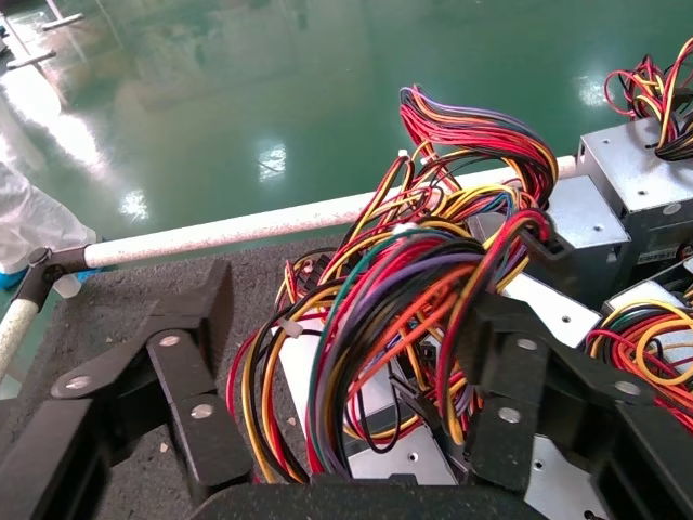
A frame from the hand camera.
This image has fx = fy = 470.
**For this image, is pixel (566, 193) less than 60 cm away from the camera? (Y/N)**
Y

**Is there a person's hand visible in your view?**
No, there is no person's hand in view.

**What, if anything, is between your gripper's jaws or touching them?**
A bundle of multicoloured wires is between the jaws, touching the right one.

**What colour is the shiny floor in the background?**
Green

